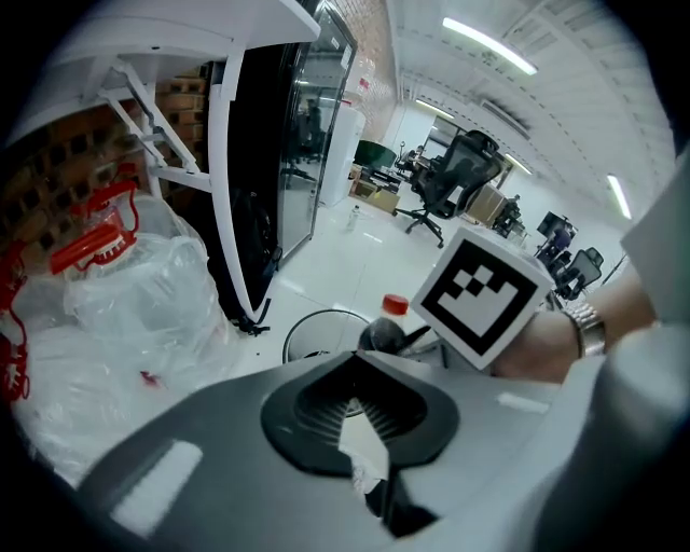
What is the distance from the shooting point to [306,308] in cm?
67.0

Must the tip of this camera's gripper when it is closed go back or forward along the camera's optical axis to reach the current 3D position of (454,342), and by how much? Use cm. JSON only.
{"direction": "back", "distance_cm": 2.4}

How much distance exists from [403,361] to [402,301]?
0.098m

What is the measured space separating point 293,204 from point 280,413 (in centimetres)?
70.8

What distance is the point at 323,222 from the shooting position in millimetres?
1214

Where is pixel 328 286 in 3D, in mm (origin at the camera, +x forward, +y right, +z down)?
(794, -101, 64)

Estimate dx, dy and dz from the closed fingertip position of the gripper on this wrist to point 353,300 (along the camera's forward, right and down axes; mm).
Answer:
(666, 13, 77)

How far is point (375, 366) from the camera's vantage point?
0.274 ft

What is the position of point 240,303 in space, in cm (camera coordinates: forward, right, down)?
(44.7, -33.5, 9.4)

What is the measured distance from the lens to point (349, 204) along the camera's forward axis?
64.82 inches

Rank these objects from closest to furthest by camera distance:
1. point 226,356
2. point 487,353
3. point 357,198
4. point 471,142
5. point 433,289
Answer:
point 487,353
point 433,289
point 226,356
point 471,142
point 357,198

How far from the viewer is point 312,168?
63.0 centimetres

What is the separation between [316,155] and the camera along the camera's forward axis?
0.602 meters

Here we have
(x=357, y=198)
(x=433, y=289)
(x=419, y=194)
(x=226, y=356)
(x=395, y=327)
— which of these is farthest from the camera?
(x=357, y=198)

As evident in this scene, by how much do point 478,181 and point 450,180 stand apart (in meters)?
0.244

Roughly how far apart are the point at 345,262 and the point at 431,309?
2.836 ft

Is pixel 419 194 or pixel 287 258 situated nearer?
pixel 287 258

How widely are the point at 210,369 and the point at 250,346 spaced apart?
219mm

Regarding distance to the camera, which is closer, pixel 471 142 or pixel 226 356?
pixel 226 356

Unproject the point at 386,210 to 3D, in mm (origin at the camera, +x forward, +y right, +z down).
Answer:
(1832, 447, -744)

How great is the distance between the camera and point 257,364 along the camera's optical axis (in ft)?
1.511

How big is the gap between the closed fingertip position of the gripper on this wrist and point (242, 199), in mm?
504

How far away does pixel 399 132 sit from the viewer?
3.810m

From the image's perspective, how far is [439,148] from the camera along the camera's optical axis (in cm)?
392.4

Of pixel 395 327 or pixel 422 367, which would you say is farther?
pixel 395 327

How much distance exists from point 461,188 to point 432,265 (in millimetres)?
729

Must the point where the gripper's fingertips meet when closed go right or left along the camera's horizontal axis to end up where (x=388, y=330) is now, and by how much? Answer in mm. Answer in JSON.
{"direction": "right", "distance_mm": 37}
